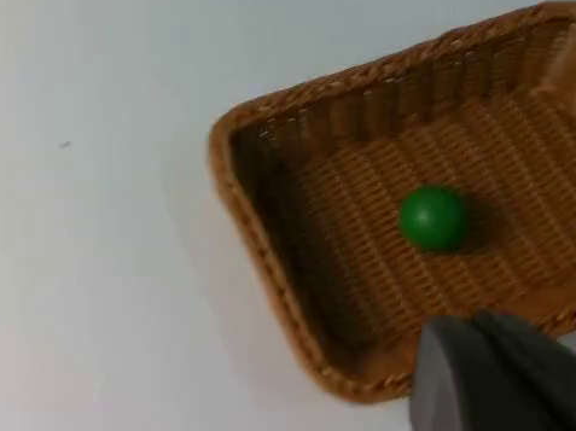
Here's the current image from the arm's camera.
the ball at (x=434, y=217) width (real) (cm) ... 4.2
